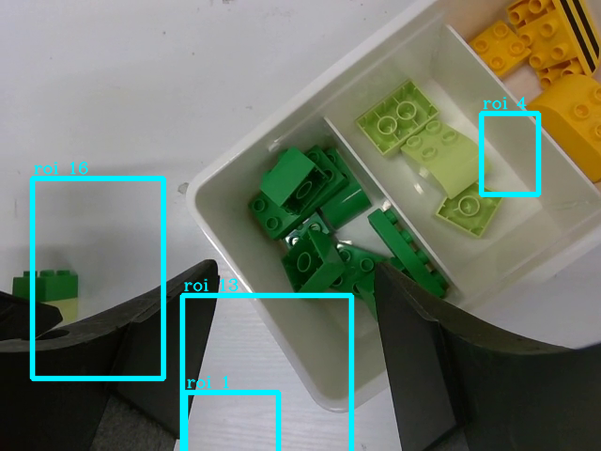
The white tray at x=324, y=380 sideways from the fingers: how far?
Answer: 14 millimeters right
